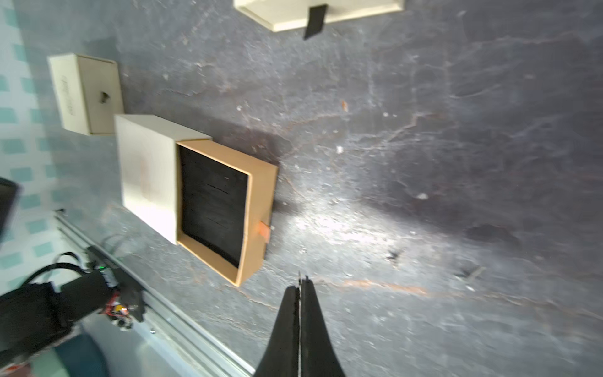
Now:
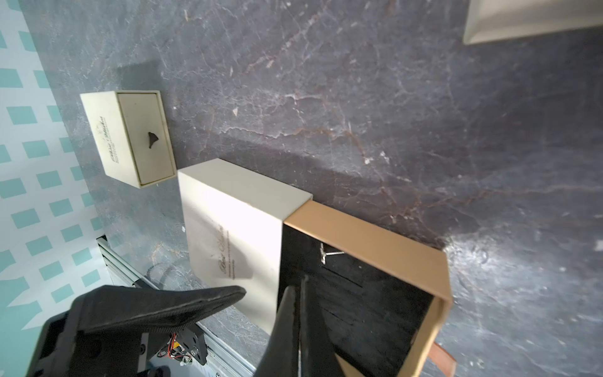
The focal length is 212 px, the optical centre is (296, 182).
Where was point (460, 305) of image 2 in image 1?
[290, 206]
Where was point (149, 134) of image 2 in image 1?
[102, 93]
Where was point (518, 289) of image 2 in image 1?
[313, 188]
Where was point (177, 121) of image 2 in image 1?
[128, 86]
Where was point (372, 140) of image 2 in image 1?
[240, 93]
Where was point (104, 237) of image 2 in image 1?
[62, 209]
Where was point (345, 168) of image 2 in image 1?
[228, 115]
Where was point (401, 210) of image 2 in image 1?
[257, 141]
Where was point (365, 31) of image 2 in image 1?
[232, 22]
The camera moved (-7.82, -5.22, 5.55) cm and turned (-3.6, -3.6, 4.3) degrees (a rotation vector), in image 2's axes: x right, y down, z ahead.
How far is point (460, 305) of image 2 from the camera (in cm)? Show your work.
In image 1: (290, 206)
Lens distortion: small, but non-square pixels can throw off triangulation
Depth by eye ≈ 11.0 cm
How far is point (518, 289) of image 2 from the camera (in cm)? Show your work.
In image 1: (313, 188)
Lens distortion: small, but non-square pixels can throw off triangulation
Depth by eye ≈ 9.5 cm
